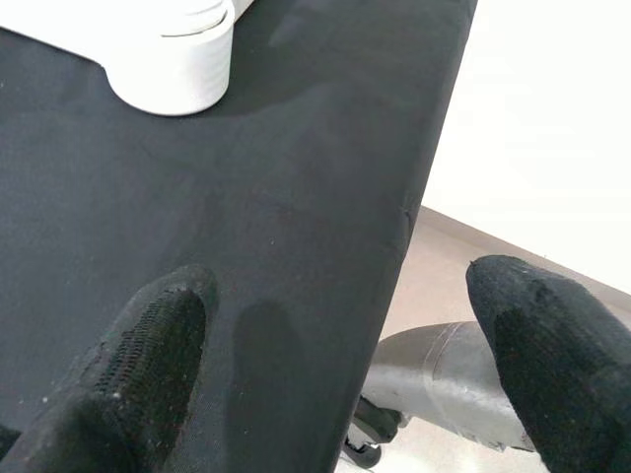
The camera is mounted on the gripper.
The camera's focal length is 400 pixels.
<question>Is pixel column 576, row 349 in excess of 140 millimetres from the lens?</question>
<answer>No.</answer>
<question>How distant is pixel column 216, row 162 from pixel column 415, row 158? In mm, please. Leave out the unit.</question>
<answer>111</answer>
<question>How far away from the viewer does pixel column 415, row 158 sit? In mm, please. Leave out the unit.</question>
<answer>231</answer>
